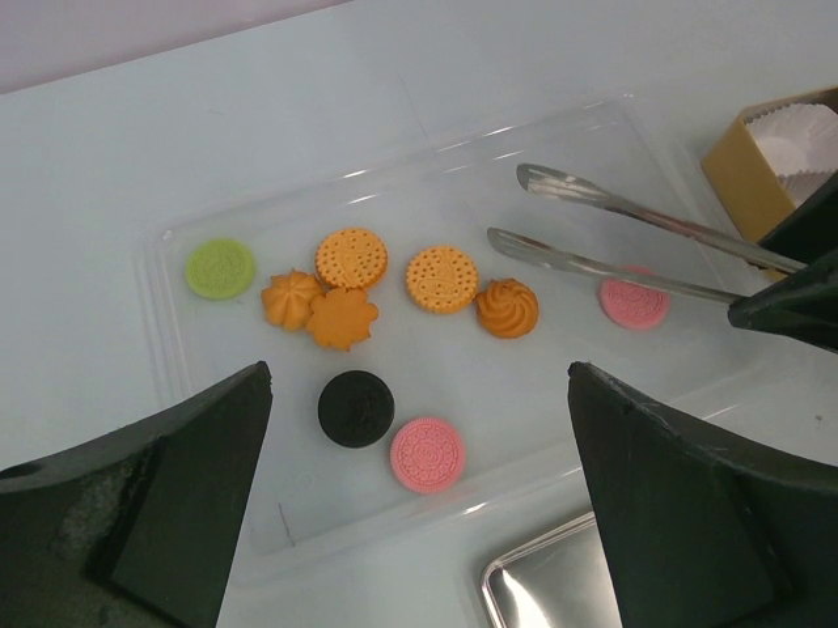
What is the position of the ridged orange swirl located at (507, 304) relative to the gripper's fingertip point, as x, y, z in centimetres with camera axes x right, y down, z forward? [5.6, -2.7, 18.0]
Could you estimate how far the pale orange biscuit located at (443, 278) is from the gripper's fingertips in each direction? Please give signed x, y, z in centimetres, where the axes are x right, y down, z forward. [1.5, -4.4, 18.9]
